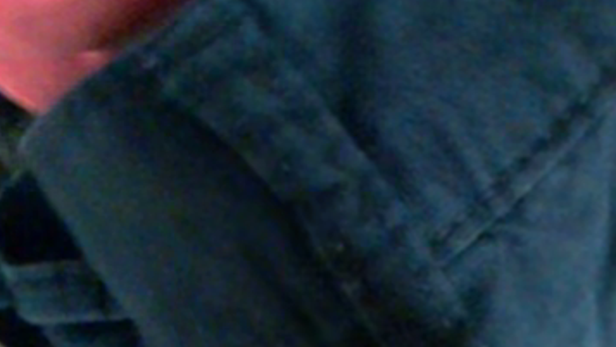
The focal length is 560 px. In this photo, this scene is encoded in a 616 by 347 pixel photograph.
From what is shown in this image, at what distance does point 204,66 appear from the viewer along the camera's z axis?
80mm

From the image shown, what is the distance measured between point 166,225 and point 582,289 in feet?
0.226

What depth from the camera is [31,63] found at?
3.28 inches

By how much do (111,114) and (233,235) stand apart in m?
0.023

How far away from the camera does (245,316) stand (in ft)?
0.265

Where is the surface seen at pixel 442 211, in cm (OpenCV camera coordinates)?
(2.1, 0.6, 8.6)

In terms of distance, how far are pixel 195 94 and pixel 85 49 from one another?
16 mm

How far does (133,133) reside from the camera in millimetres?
80

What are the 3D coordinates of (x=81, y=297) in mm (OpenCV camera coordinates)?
(-34, 19, 90)

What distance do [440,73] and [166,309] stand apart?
0.053m

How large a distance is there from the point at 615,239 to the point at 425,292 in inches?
1.48

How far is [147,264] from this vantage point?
8.2 centimetres

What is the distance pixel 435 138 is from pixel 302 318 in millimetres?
34

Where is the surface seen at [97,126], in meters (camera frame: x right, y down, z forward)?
(-0.027, -0.006, 0.080)

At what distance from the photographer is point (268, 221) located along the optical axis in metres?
0.081

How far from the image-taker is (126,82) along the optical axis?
3.13 inches

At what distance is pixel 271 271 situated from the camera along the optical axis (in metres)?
0.081

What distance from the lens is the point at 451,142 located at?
0.281ft
